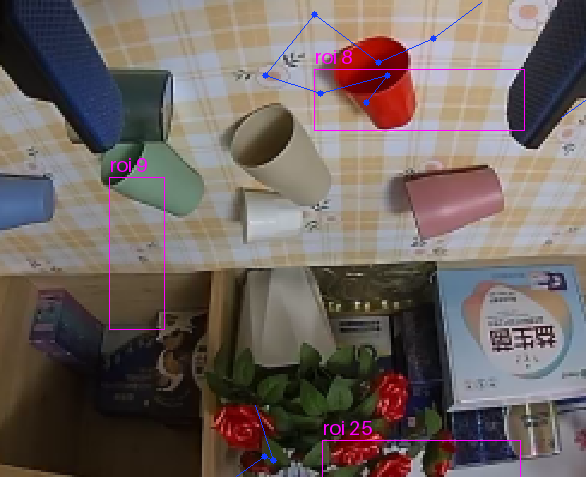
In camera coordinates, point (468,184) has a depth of 509 millimeters.
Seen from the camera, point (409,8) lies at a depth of 361 millimeters.
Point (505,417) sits 755 millimeters from the camera.
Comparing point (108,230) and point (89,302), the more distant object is point (89,302).
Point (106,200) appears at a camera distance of 596 millimeters.
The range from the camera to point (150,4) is 357 millimeters.
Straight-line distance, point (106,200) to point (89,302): 417 millimeters.
